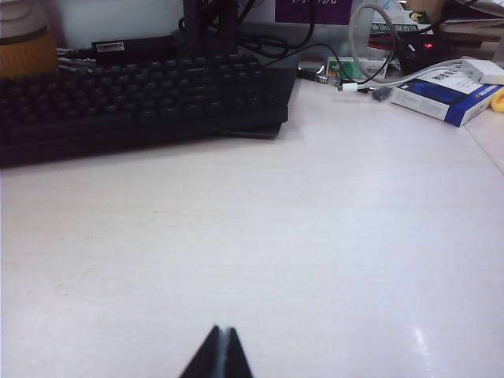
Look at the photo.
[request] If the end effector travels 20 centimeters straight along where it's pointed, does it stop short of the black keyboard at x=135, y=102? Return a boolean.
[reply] true
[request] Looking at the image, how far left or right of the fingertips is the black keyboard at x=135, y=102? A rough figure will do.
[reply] left: 5 inches
